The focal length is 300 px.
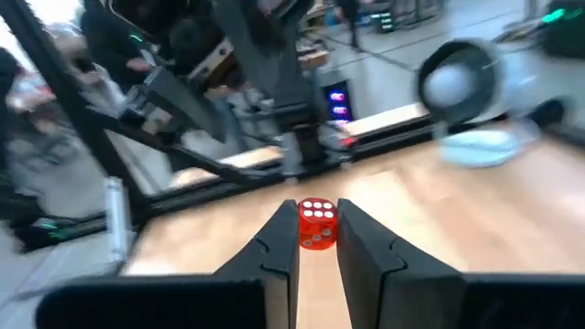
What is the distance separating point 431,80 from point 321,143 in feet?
0.707

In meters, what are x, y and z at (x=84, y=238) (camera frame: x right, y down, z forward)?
(-0.424, 0.153, 0.606)

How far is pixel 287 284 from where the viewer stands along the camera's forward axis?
5.8 centimetres

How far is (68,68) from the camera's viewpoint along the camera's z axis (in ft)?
1.536

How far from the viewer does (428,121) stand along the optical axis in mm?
573

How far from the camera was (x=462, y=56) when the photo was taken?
39.7 centimetres

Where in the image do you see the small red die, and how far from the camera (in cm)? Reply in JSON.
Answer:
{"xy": [317, 236], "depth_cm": 9.8}

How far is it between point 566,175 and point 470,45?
0.690 ft

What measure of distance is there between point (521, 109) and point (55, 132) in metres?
4.657

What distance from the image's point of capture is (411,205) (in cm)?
42.0

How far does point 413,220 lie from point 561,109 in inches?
12.78

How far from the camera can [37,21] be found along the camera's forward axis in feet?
1.436

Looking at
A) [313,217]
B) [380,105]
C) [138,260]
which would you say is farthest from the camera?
[380,105]

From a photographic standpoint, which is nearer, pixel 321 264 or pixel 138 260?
pixel 321 264

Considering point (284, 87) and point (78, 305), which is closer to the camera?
point (78, 305)

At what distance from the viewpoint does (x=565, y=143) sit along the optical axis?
0.436 m

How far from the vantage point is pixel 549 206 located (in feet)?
1.145

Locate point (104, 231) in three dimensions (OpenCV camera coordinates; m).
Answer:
(-0.376, 0.138, 0.595)
